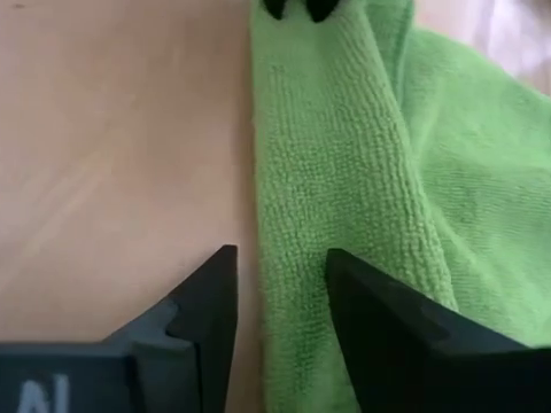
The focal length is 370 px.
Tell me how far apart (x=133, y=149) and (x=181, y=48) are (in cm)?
4.5

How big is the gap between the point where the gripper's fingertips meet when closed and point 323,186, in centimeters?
3.1

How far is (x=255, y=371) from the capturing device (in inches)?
4.02

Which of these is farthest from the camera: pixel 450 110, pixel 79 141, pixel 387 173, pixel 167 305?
pixel 450 110

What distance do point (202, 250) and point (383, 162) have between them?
2.41 inches

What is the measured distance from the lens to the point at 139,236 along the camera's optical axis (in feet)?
0.313

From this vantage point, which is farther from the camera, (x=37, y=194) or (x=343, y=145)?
(x=343, y=145)

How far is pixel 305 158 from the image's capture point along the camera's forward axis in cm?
12.4

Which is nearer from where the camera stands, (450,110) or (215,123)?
(215,123)

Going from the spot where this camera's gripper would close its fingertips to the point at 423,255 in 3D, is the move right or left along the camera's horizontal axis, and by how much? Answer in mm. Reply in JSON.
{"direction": "right", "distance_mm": 40}

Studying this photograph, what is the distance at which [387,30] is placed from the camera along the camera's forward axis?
164 mm

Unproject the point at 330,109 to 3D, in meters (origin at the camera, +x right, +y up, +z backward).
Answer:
(0.019, 0.034, -0.131)

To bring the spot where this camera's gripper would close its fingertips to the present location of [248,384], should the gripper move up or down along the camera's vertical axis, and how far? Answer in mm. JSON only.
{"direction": "down", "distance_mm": 29}

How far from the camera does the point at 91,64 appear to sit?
0.341ft

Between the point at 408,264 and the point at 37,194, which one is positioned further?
the point at 408,264

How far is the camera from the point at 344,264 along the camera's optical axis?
93 millimetres

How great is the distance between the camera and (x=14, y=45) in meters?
0.093

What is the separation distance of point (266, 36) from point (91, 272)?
0.107 m

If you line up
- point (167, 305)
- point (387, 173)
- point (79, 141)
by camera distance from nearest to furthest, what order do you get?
point (167, 305) < point (79, 141) < point (387, 173)

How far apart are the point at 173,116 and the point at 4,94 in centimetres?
4.5

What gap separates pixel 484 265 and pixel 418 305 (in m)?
0.091

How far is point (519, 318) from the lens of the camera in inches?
5.58

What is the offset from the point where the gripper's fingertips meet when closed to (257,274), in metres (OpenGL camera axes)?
(-0.006, -0.001, -0.002)

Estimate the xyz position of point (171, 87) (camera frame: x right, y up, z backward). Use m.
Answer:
(-0.033, 0.038, -0.117)

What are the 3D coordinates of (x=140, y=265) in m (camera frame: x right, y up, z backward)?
(-0.035, -0.015, -0.093)

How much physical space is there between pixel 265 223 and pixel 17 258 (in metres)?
0.066

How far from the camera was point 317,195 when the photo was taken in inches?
4.69
